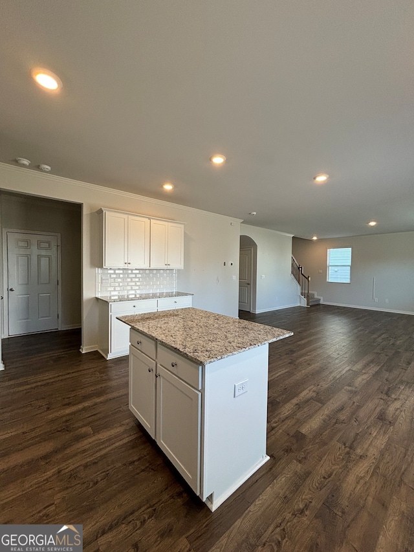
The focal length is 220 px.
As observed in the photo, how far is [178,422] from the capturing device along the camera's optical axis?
1.46m

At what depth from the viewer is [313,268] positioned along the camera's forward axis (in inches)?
390

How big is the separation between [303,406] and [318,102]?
2.80 metres

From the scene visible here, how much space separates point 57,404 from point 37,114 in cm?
275

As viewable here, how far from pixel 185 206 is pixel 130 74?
10.9 ft

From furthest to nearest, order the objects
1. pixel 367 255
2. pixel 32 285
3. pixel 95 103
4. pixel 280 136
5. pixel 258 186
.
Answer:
1. pixel 367 255
2. pixel 32 285
3. pixel 258 186
4. pixel 280 136
5. pixel 95 103

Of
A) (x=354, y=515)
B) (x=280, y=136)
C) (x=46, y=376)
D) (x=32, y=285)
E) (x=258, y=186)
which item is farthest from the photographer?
(x=32, y=285)

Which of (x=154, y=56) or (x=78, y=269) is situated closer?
(x=154, y=56)

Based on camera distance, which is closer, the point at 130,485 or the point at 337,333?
the point at 130,485

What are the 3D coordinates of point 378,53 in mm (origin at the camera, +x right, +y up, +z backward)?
(1028, 1332, -1343)

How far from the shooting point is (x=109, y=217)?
360 centimetres

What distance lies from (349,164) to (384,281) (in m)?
7.10

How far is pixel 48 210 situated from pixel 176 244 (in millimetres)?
2992

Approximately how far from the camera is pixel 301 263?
10320mm

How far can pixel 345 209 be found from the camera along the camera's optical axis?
4.89m

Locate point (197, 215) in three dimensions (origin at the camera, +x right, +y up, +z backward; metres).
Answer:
(-0.22, 1.40, -5.18)

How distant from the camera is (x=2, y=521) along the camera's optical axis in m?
1.23

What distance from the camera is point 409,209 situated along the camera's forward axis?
4844mm

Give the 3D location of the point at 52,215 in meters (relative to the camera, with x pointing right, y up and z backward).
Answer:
(-3.41, 1.34, -4.93)

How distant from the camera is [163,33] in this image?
4.17 feet

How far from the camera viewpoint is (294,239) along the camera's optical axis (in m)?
10.4

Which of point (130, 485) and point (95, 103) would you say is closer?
point (130, 485)

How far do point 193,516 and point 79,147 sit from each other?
332 centimetres
